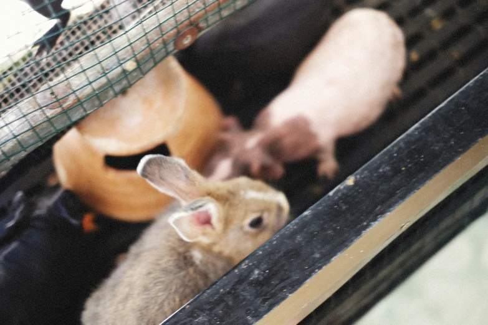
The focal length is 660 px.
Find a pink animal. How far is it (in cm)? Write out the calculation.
Pixel: (320, 100)
Edge pixels: (211, 178), (400, 29)
Span in pixels = √((400 − 211)² + (178 − 29)²) = 241 px
Physical span ≈ 24.0 cm
Depth = focal length × physical span ÷ span in pixels = 660 × 24.0 ÷ 241 = 65.7 cm
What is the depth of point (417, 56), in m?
0.690
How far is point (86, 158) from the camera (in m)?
0.610
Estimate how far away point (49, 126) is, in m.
0.537
